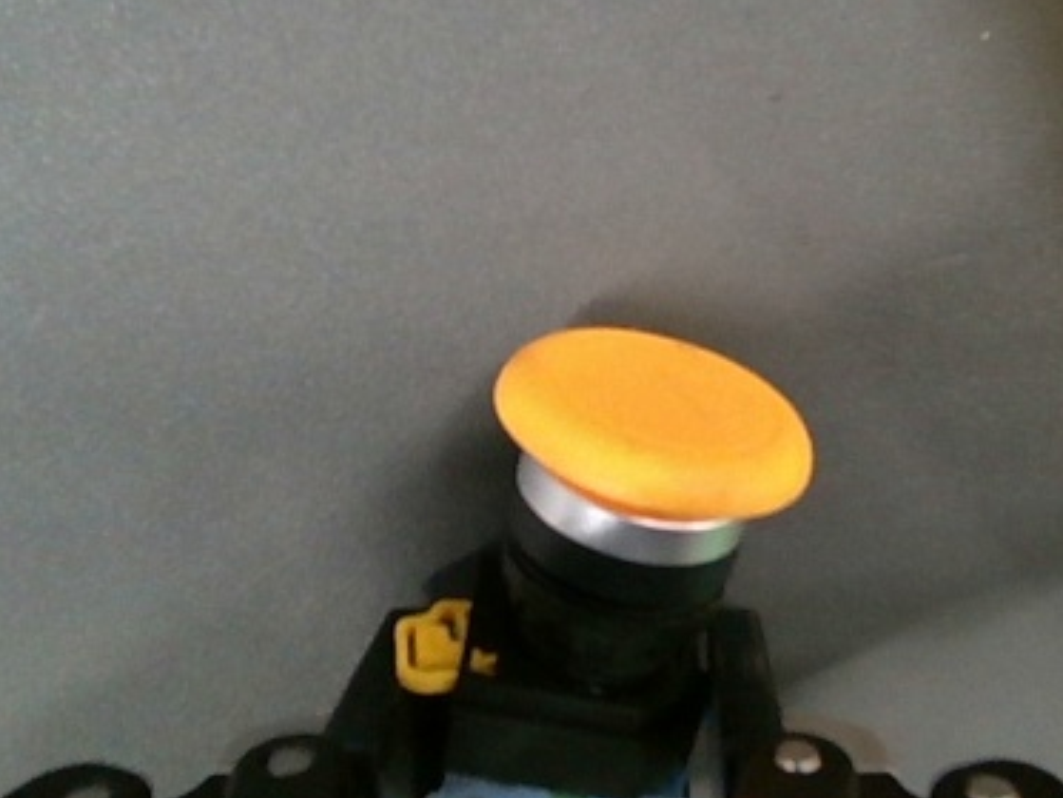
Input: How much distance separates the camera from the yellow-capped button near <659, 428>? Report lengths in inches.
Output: 4.8 inches
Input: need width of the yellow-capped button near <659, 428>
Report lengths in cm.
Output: 3.6 centimeters
